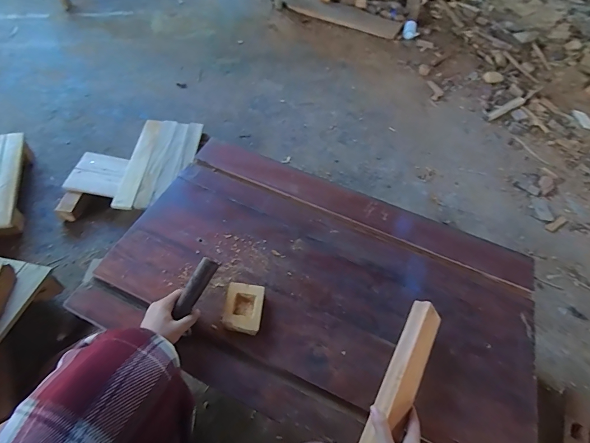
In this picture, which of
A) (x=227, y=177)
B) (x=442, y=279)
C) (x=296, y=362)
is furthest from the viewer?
(x=227, y=177)

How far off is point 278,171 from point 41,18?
1.560 m

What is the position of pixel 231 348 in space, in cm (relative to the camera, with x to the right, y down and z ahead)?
(-11.0, 21.9, 60.0)

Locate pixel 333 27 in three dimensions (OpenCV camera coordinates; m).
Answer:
(0.182, -0.932, 1.707)

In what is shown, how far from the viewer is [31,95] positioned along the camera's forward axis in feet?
3.957

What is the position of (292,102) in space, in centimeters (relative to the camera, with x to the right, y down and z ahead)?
(-1.4, -44.8, 133.2)

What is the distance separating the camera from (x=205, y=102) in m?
1.263

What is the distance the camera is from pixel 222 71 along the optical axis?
1414mm

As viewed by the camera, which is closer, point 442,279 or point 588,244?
point 442,279

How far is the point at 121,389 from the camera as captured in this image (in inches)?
10.78

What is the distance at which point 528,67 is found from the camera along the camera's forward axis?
1.724 meters

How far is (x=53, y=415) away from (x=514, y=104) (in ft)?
5.692

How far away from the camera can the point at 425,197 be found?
3.725ft

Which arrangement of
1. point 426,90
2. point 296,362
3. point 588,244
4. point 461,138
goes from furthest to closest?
point 426,90 > point 461,138 > point 588,244 > point 296,362

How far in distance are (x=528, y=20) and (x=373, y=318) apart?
2.203m

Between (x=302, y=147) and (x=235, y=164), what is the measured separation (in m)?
0.389

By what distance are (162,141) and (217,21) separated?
3.269 ft

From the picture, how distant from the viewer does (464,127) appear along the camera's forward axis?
4.506 feet

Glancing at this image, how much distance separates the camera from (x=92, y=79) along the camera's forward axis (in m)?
1.292

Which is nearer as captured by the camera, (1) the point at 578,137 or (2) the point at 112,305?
(2) the point at 112,305

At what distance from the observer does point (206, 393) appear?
71.5 cm

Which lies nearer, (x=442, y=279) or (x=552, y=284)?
(x=442, y=279)

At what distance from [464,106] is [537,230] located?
0.603 metres
